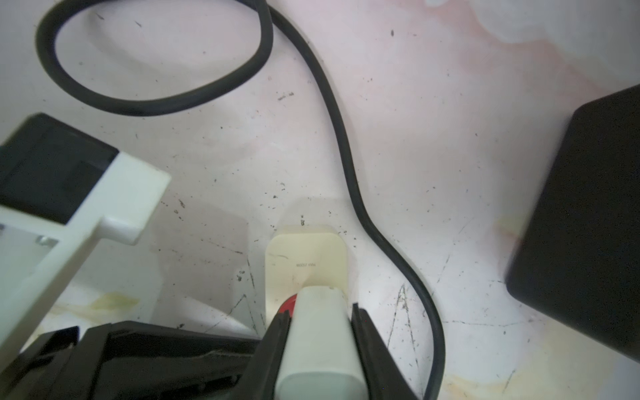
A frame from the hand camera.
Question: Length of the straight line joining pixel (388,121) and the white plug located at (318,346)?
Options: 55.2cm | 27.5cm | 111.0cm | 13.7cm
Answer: 13.7cm

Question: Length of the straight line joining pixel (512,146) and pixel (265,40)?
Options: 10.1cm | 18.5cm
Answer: 18.5cm

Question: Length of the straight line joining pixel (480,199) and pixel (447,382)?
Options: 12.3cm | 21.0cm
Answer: 12.3cm

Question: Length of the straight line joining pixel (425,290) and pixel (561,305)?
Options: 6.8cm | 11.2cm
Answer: 6.8cm

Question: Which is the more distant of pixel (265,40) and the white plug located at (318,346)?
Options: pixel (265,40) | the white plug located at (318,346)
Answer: pixel (265,40)

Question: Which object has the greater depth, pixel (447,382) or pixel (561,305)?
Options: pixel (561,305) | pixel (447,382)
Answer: pixel (447,382)

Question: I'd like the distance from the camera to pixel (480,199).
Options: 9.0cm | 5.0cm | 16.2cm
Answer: 16.2cm

